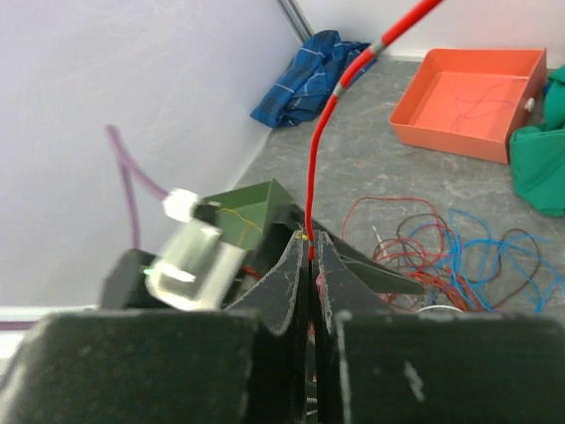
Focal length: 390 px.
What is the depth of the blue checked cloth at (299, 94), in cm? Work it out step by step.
Actual size ~ 23.5 cm
Opposite edges: (275, 127), (340, 40)
Apparent size = sqrt((340 - 275)**2 + (127 - 40)**2) = 109 px
Depth = focal length * actual size / apparent size = 390 * 23.5 / 109 = 84.1 cm
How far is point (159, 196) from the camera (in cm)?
81.4
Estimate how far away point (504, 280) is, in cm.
50.2
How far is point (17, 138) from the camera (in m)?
0.609
